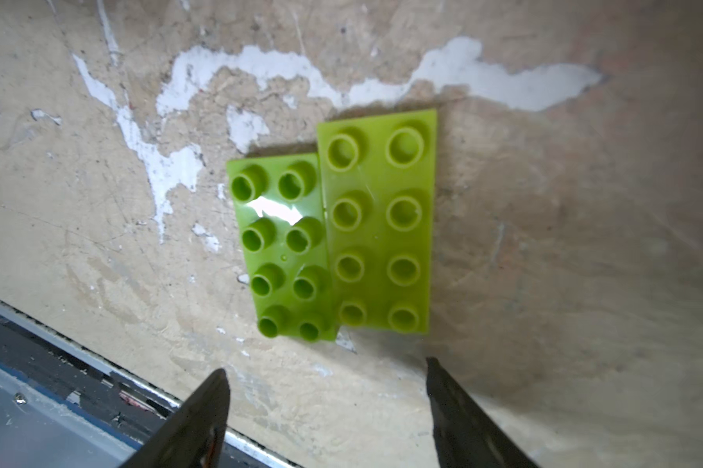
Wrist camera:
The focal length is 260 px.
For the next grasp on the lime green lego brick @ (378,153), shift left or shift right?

right

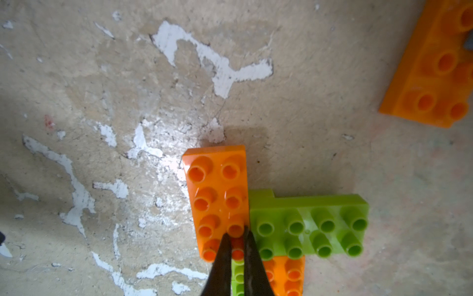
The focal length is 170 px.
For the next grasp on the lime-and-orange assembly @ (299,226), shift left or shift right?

right

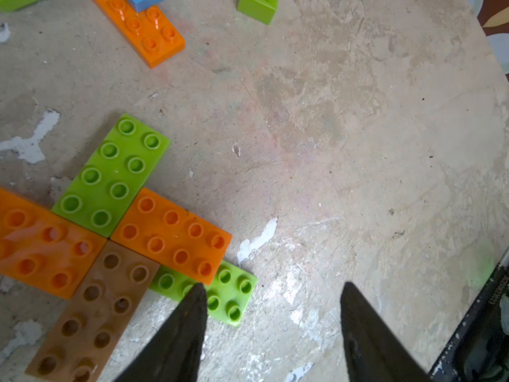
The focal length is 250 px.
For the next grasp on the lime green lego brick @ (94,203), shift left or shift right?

left

